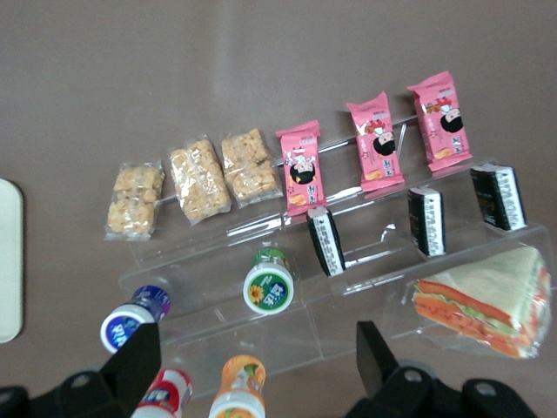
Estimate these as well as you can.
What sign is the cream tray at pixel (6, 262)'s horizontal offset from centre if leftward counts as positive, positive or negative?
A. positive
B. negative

A. positive

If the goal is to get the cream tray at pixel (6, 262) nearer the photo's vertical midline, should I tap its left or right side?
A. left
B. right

A. left

